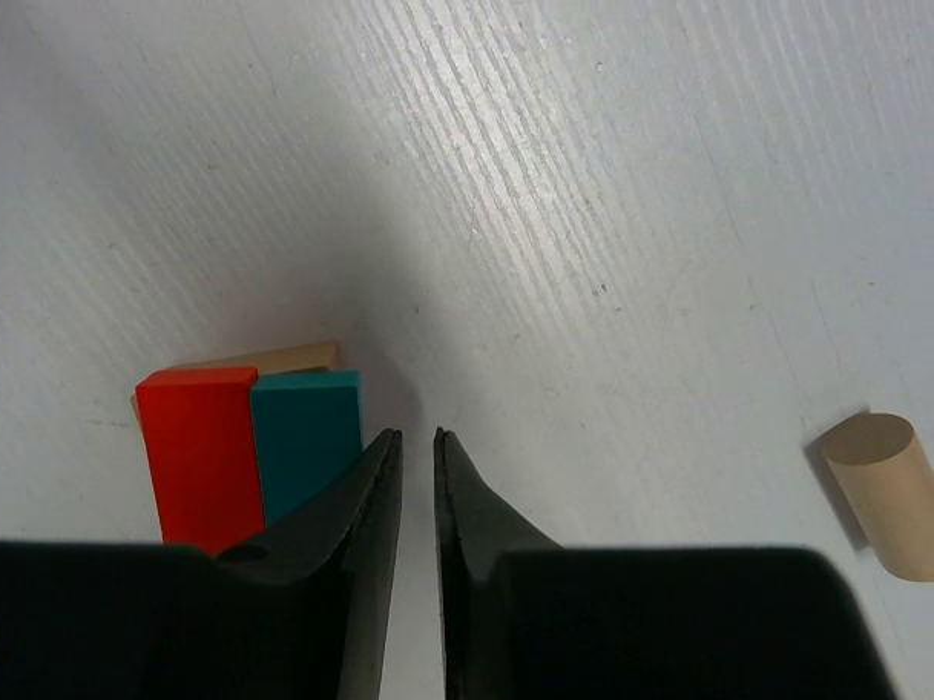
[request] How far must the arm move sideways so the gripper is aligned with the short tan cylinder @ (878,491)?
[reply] My estimate is 0.135 m to the right.
